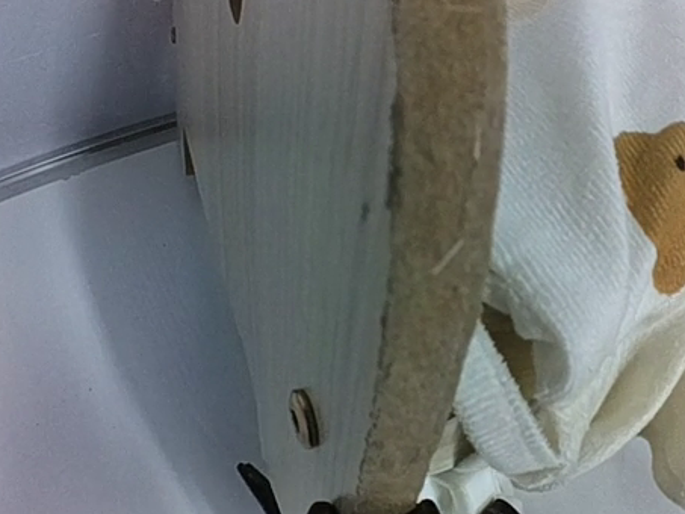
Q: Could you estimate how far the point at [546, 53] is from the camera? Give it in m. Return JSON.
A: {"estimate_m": 0.099}
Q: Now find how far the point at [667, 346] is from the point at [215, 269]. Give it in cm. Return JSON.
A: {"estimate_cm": 30.0}
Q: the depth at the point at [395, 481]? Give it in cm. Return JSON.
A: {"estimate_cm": 7.1}
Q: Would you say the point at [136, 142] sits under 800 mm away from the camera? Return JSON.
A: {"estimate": true}
